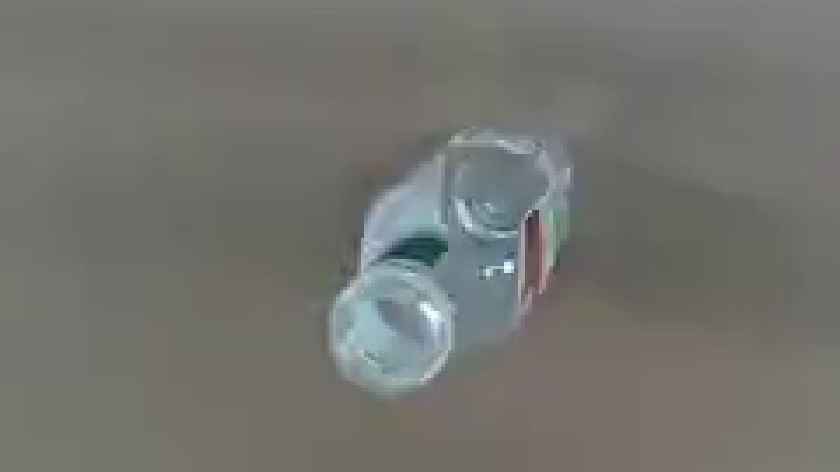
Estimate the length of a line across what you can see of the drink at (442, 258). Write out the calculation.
Actual size ≈ 7.0 cm
Opposite edges: (366, 229), (536, 294)
Apparent size = √((536 − 366)² + (294 − 229)²) = 182 px
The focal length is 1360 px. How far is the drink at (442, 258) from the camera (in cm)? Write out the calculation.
Distance from the camera = focal length × actual size ÷ apparent size = 1360 × 7.0 ÷ 182 = 52.3 cm
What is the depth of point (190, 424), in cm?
69.0
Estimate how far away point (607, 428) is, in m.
0.646
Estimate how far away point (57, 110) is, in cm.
66.7
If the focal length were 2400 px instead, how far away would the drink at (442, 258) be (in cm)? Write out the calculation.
Distance from the camera = focal length × actual size ÷ apparent size = 2400 × 7.0 ÷ 182 = 92.3 cm
